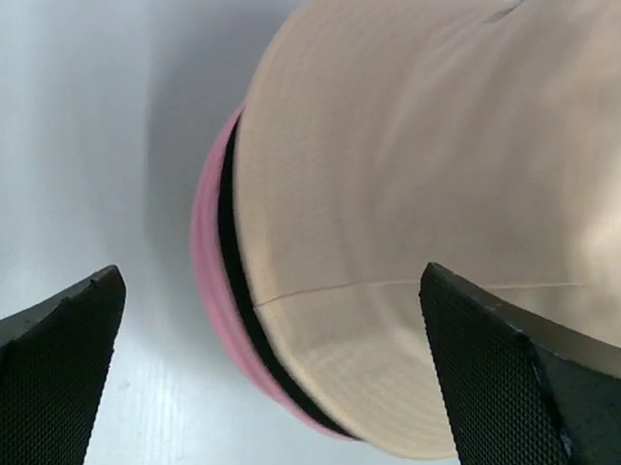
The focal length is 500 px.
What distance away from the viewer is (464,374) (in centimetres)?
11.7

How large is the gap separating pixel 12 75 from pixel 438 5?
22.2cm

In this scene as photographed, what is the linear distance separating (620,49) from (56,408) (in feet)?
0.575

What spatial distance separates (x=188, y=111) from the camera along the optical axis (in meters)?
0.318

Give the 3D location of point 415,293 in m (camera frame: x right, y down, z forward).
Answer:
(0.041, 0.023, 0.194)

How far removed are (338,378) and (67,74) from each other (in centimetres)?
22.2

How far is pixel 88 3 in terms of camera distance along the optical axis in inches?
11.03

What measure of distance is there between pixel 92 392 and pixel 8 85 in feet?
0.679

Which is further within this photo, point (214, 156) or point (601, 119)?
point (214, 156)

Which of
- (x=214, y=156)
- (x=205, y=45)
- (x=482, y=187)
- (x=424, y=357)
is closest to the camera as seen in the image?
(x=482, y=187)

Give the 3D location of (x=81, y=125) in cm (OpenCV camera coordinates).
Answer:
(-13.1, -6.1, 27.5)

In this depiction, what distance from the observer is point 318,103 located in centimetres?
21.8

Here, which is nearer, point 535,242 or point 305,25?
point 535,242

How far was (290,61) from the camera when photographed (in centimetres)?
21.8

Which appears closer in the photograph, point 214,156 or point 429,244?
point 429,244

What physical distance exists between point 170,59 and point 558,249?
257 millimetres

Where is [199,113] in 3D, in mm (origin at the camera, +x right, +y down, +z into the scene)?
(-73, -79, 323)

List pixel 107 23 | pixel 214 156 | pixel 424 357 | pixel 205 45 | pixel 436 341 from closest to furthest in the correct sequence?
pixel 436 341 < pixel 424 357 < pixel 214 156 < pixel 107 23 < pixel 205 45

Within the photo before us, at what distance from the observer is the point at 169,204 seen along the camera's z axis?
0.306 m

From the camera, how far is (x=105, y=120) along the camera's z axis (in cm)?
28.3

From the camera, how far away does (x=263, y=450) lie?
342mm

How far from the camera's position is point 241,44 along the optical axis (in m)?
0.347

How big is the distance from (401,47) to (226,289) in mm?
135
